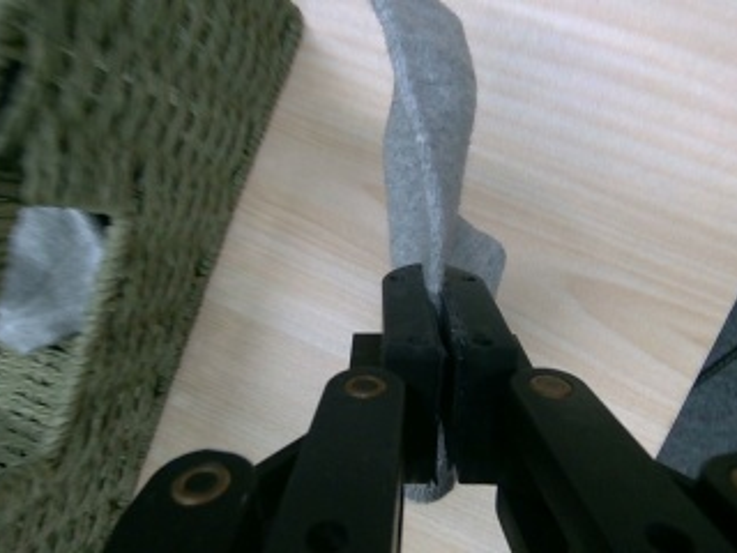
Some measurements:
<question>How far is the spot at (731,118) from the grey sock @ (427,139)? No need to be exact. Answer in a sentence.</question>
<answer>The grey sock @ (427,139) lies at a distance from the spot at (731,118) of about 15 centimetres.</answer>
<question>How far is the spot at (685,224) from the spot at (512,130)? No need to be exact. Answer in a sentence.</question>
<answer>The spot at (512,130) lies at a distance from the spot at (685,224) of about 7 centimetres.</answer>
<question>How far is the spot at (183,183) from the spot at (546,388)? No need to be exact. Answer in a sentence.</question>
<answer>The spot at (546,388) lies at a distance from the spot at (183,183) of about 14 centimetres.</answer>
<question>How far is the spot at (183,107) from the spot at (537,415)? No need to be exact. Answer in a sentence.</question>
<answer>The spot at (537,415) lies at a distance from the spot at (183,107) of about 13 centimetres.</answer>
